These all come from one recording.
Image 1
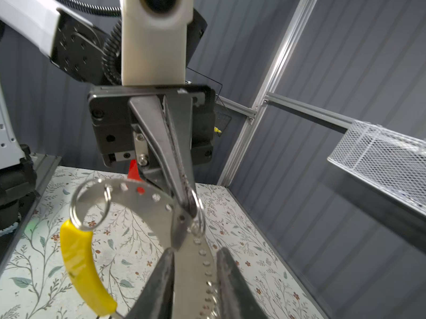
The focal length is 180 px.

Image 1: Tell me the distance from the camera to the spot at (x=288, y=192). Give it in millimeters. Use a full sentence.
The picture puts the spot at (x=288, y=192) at a depth of 701 millimetres.
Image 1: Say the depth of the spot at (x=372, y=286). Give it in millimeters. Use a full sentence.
Measured from the camera, the spot at (x=372, y=286) is 486 millimetres away.
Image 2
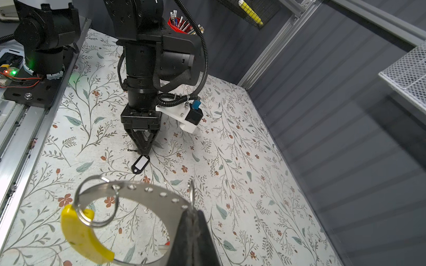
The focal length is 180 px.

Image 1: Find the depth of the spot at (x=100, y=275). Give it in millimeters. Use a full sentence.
The estimated depth of the spot at (x=100, y=275) from the camera is 353 millimetres.
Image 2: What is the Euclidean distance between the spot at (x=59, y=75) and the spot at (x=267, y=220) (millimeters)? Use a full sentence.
As the crow flies, the spot at (x=59, y=75) to the spot at (x=267, y=220) is 587 millimetres.
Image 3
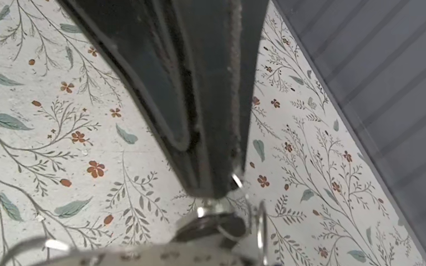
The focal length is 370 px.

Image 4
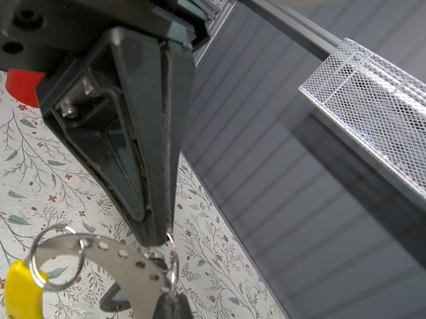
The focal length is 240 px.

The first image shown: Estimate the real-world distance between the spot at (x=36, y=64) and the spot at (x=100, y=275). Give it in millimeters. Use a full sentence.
A straight line from the spot at (x=36, y=64) to the spot at (x=100, y=275) would be 577 millimetres long.
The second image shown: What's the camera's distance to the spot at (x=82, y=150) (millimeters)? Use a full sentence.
The distance between the lens and the spot at (x=82, y=150) is 307 millimetres.
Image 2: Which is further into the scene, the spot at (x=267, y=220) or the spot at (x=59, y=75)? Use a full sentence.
As for the spot at (x=267, y=220) and the spot at (x=59, y=75), the farther away is the spot at (x=267, y=220).
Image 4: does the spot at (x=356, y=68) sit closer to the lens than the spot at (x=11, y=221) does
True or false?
false
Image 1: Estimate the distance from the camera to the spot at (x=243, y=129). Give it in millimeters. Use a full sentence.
The spot at (x=243, y=129) lies at roughly 892 millimetres from the camera.
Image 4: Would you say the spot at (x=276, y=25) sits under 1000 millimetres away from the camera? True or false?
true
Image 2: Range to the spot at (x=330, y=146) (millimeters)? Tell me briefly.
The spot at (x=330, y=146) is at a depth of 634 millimetres.
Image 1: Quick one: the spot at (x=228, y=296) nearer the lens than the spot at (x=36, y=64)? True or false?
true
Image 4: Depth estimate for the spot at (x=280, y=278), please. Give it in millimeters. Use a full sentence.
The z-distance from the camera to the spot at (x=280, y=278) is 624 millimetres.
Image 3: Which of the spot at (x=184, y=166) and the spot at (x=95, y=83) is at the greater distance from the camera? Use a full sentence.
In terms of distance to the camera, between the spot at (x=184, y=166) and the spot at (x=95, y=83) the larger belongs to the spot at (x=95, y=83).
